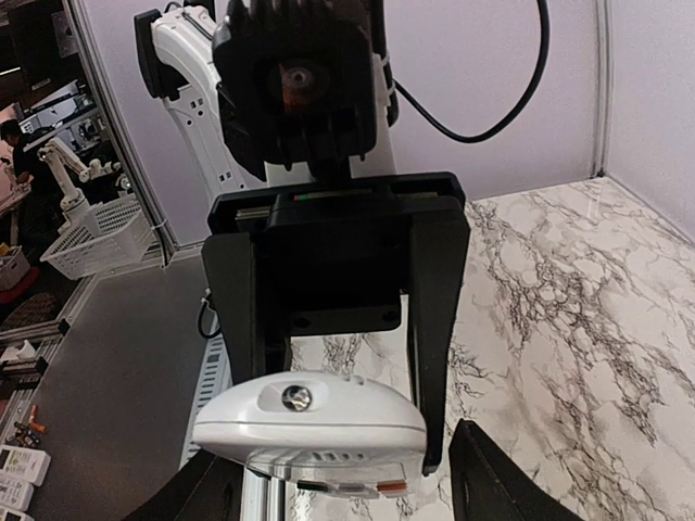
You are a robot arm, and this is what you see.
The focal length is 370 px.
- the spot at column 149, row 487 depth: 0.343 m
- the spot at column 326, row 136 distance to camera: 0.098 m
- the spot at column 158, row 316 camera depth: 0.611 m
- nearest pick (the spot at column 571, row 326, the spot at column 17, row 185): the spot at column 571, row 326
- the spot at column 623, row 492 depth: 0.232 m
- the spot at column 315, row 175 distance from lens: 0.153 m
